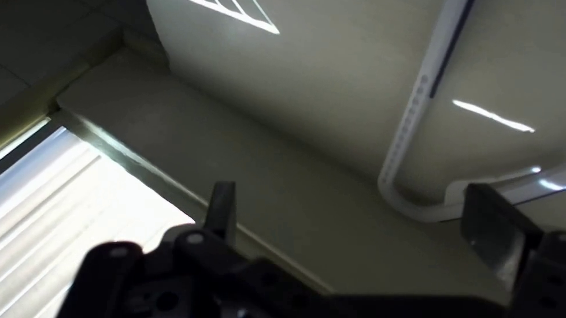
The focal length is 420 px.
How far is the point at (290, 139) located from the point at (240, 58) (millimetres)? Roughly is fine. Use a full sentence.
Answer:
The point at (290, 139) and the point at (240, 58) sit about 71 millimeters from each other.
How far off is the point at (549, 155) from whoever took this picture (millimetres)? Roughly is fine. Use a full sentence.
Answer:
The point at (549, 155) has a depth from the camera of 192 millimeters.
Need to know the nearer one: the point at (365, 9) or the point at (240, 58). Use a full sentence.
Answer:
Between the point at (365, 9) and the point at (240, 58), the one more in the foreground is the point at (365, 9).
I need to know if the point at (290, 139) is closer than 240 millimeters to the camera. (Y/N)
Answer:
N
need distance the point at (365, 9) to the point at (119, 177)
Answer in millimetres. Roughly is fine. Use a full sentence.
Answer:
The vector from the point at (365, 9) to the point at (119, 177) has a length of 222 millimeters.
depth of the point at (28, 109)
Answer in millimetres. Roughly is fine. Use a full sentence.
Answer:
The photo places the point at (28, 109) at a depth of 370 millimeters.
